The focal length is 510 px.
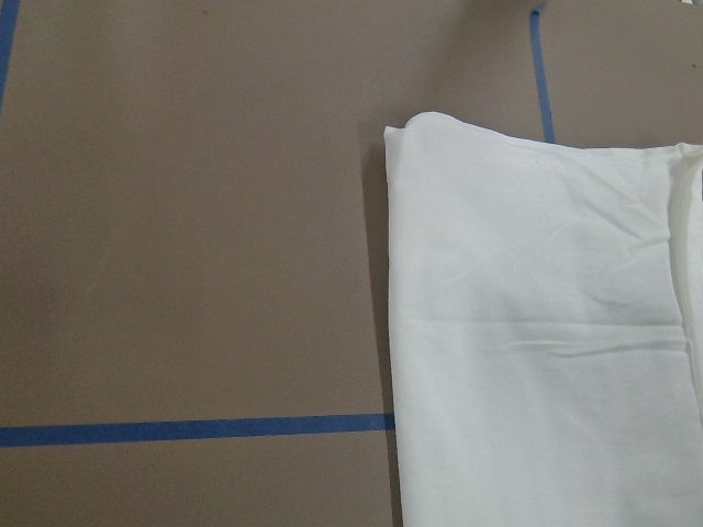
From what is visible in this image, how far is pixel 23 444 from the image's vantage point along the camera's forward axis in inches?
10.37

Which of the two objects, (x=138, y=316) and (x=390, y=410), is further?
(x=390, y=410)

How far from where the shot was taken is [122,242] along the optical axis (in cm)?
30.4

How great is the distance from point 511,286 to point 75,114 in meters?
0.312

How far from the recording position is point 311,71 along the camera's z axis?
375mm

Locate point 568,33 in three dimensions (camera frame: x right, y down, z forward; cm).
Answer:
(19.6, -21.2, 46.3)

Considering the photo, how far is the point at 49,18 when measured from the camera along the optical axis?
13.00 inches

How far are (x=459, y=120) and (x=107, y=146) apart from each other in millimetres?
255

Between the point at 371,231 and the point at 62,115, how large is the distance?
0.684 feet

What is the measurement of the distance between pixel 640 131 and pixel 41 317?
1.593 ft

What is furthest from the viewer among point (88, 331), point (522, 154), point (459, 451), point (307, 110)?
point (522, 154)

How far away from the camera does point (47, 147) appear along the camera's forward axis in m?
0.307

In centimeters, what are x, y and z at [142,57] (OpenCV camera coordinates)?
(-14.0, -14.0, 34.1)

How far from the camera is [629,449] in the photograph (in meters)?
0.361

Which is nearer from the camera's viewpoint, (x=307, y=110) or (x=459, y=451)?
(x=459, y=451)

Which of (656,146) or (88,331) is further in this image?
(656,146)

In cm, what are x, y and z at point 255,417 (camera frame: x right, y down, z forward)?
(-5.6, 8.8, 29.8)

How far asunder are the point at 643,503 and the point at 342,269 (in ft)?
0.867

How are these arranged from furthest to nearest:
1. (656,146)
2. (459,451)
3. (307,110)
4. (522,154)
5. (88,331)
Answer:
(656,146) → (522,154) → (307,110) → (459,451) → (88,331)

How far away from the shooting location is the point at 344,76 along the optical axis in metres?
0.382

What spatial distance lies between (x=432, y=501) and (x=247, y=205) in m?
0.216

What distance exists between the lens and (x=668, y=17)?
51.0 cm

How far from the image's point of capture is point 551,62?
17.58 inches
